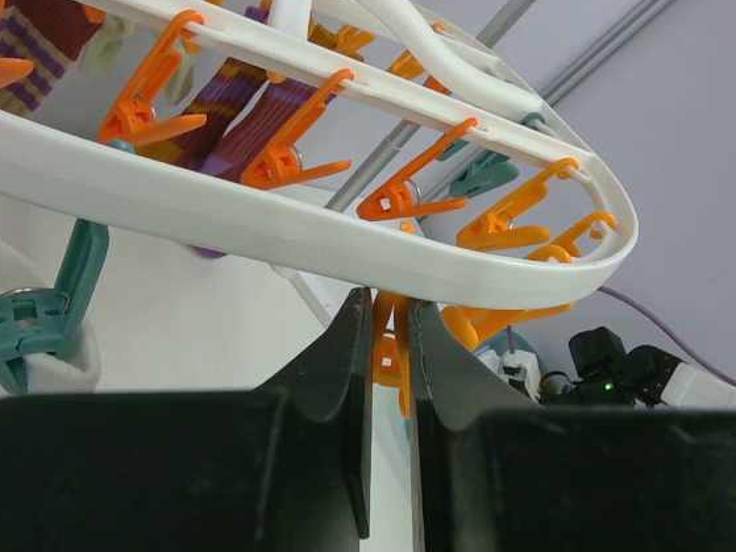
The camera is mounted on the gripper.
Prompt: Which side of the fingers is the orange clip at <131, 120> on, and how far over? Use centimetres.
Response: Left: 9.4 cm.

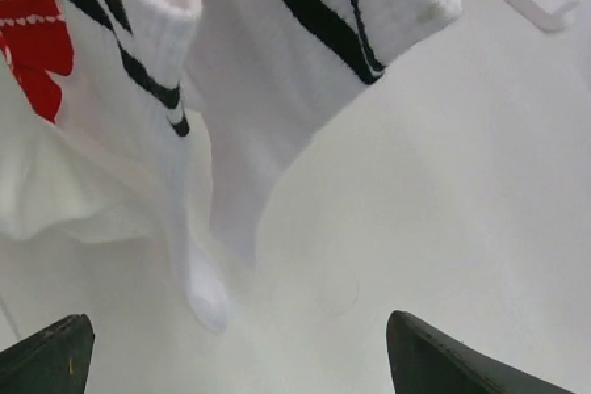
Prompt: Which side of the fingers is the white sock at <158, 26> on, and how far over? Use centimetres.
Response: Left: 1.9 cm.

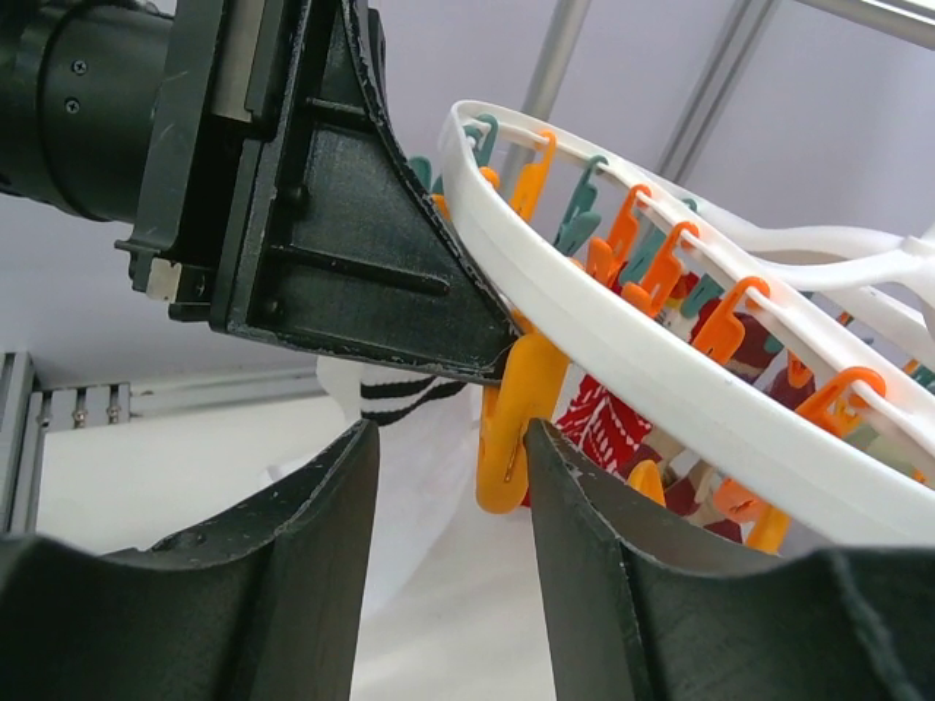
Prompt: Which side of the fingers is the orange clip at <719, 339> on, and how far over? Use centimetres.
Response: Right: 10.4 cm.

